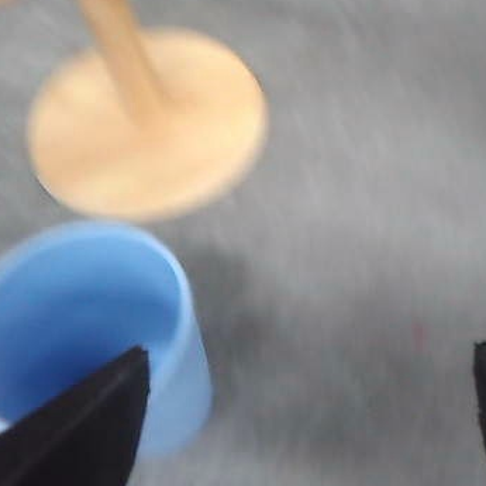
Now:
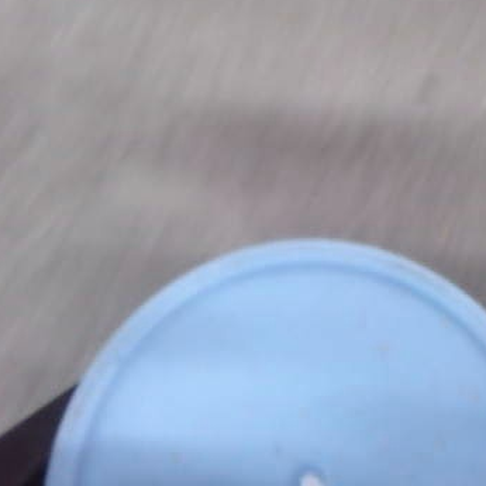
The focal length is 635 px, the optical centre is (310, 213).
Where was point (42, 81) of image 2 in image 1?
[454, 26]
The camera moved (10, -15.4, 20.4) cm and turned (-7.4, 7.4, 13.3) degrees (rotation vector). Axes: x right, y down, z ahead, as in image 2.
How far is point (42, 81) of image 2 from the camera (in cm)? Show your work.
Same point in image 1: (454, 26)
Lens distortion: small
Without the rotation = (454, 26) rotated by (7.4, -7.4, -13.3) degrees = (318, -83)
Disparity in x = 318 − 42 = 276 px
Pixels from centre = 318 − 310 = 8 px
Depth = (focal length × move right − pixels from centre × move ahead) / disparity = (635 × 10 − 8 × 20.4) / 276 = (6350 − 163.2) / 276 = 6186.8 / 276 = 22.4 cm
